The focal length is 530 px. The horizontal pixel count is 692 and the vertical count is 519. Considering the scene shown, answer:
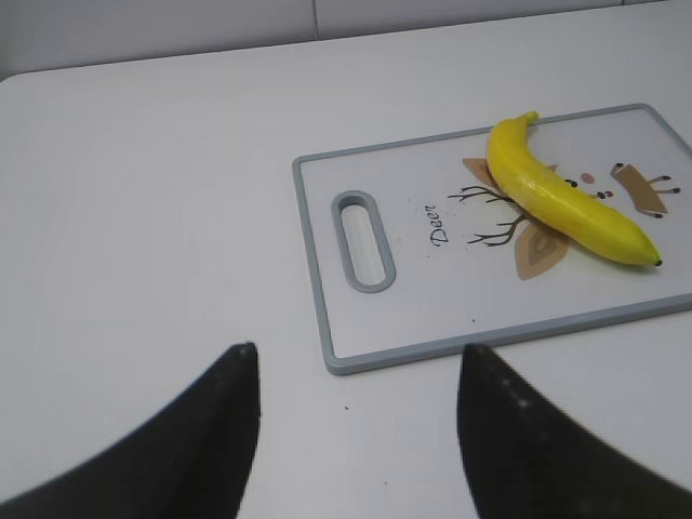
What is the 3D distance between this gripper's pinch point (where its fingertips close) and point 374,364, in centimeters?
26.3

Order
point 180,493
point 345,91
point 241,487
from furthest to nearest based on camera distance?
point 345,91
point 241,487
point 180,493

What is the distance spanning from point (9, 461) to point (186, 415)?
347 millimetres

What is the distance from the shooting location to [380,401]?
363mm

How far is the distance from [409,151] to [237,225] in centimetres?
17.9

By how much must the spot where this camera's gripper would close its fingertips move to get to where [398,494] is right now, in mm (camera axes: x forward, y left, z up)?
(206, -28, -121)

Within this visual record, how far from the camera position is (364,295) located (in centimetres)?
41.2

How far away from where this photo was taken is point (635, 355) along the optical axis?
14.87 inches

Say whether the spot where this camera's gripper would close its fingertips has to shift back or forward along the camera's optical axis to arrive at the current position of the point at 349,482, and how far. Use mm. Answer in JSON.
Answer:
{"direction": "forward", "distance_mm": 211}

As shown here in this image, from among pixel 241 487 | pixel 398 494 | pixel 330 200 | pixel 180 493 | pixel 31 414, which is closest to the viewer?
pixel 180 493

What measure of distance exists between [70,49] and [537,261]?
0.57 metres

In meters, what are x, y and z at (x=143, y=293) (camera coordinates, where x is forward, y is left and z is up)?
(0.428, 0.166, -0.041)

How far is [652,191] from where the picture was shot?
1.530 ft

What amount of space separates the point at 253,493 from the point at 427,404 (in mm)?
125

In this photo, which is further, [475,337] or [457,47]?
[457,47]

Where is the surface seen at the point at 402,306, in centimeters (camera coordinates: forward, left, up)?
(40.4, -4.0, -4.9)

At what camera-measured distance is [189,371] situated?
0.38 metres

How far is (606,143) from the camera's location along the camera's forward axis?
509mm

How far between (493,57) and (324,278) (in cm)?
36.2

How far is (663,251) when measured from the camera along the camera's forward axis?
16.82 inches

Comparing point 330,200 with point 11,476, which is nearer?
point 11,476

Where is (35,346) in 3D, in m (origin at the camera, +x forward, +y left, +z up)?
(0.401, 0.236, -0.078)

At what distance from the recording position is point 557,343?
1.266ft

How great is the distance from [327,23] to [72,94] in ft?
1.00

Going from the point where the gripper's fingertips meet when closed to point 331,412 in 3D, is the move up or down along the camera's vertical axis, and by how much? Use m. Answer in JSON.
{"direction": "down", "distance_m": 0.082}

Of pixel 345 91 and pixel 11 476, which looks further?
pixel 345 91

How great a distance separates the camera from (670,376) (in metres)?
0.37
